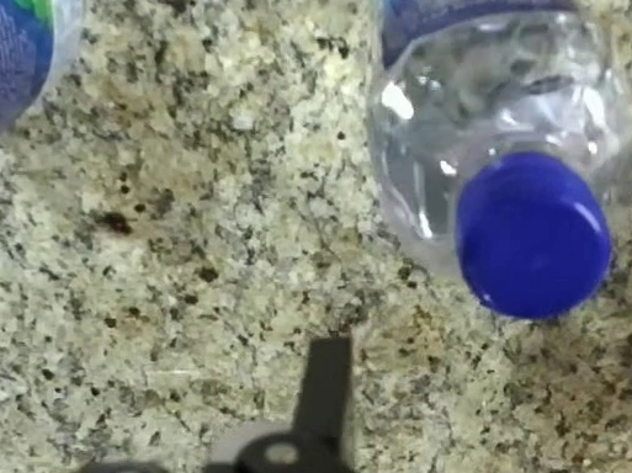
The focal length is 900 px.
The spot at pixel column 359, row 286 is zero millimetres above the countertop.
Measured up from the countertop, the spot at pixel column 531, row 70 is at one hundred thirty-eight millimetres.
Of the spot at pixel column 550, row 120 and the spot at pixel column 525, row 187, the spot at pixel column 550, row 120 is lower.
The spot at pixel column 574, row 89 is one hundred thirty-nine millimetres above the countertop.
